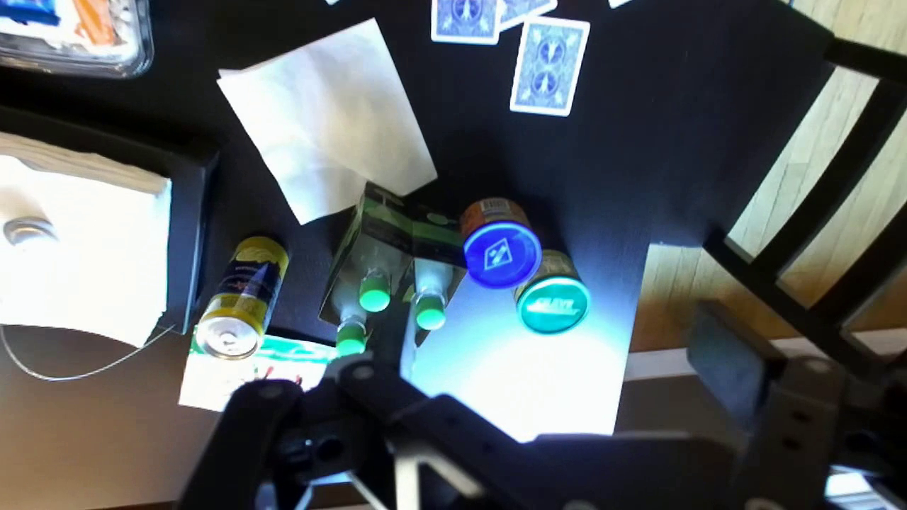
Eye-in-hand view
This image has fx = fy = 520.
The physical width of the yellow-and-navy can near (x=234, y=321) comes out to 6 cm.
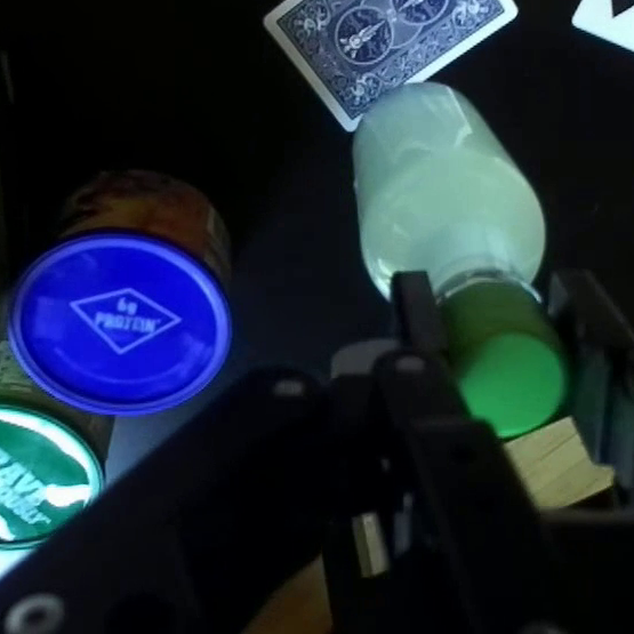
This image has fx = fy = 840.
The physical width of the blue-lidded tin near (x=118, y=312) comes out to 8 cm.
